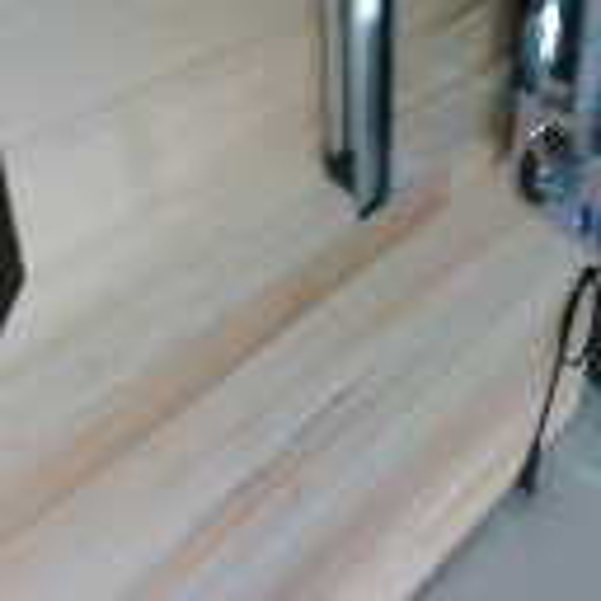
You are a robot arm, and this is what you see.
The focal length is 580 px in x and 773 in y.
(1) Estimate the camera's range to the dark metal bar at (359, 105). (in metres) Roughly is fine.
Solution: about 0.32 metres
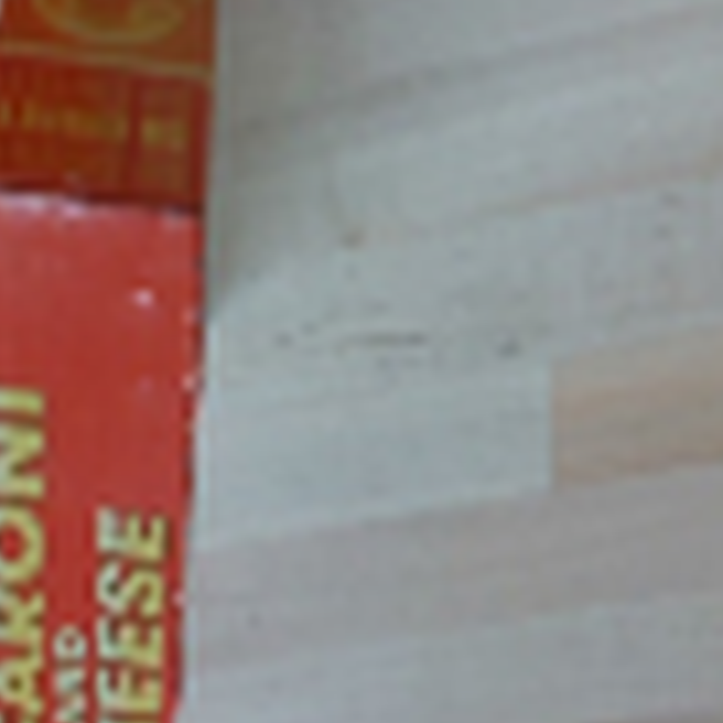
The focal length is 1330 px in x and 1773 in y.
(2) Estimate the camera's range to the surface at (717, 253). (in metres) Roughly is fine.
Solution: about 0.38 metres
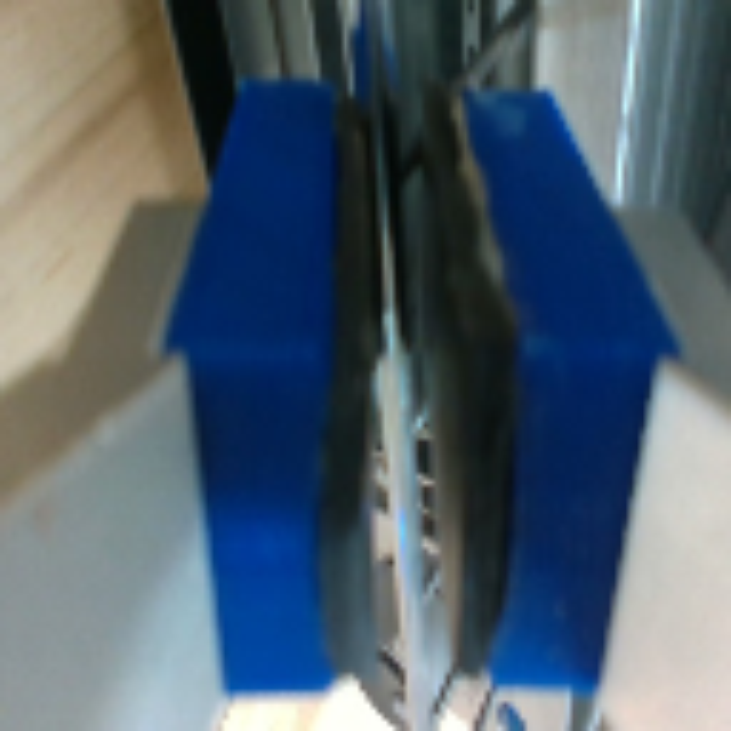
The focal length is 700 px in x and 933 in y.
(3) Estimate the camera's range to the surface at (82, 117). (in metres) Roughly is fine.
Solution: about 0.15 metres
